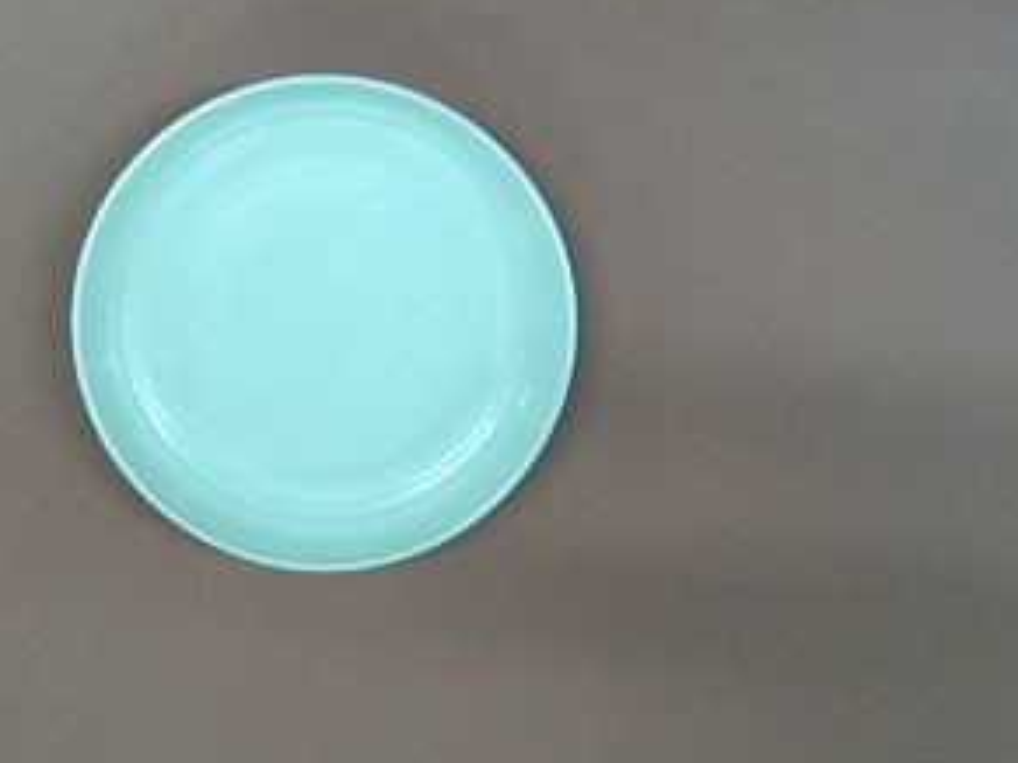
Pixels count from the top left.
The green plate near column 327, row 306 measures 19.9cm across.
The distance between the lens and the green plate near column 327, row 306 is 55.3cm.
